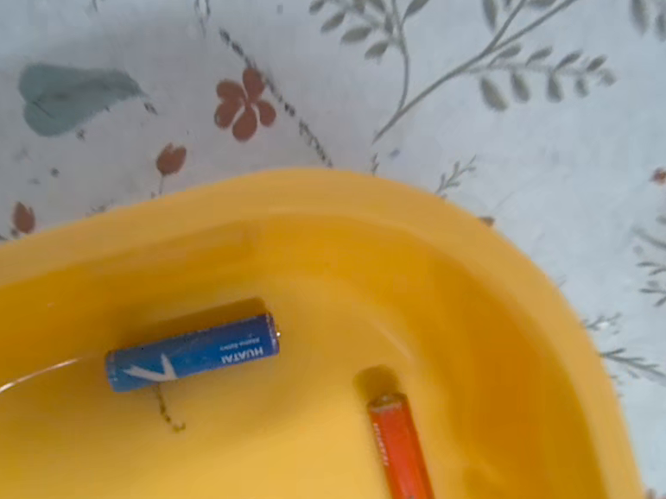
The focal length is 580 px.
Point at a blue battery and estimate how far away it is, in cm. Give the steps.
Pixel: (234, 342)
Edge pixels: (107, 374), (277, 332)
Size in pixels = √((277 − 107)² + (374 − 332)²) = 175 px
Real size ≈ 4.3 cm
Depth = focal length × real size / size in pixels = 580 × 4.3 / 175 = 14.3 cm
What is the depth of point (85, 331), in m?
0.14
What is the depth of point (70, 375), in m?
0.15
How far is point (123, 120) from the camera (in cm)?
14.9
